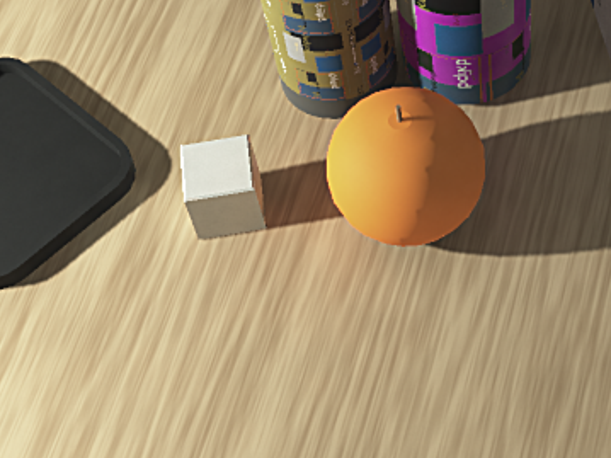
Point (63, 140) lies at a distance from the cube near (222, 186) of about 12.2 centimeters.
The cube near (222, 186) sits 68.9 centimeters from the camera.
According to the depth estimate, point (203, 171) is 69.6 centimeters from the camera.
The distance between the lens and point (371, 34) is 71.0 centimeters.
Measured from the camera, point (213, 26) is 80.3 centimeters away.
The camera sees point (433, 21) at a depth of 68.9 centimeters.
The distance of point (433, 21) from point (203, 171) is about 13.9 centimeters.
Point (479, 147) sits 66.1 centimeters from the camera.
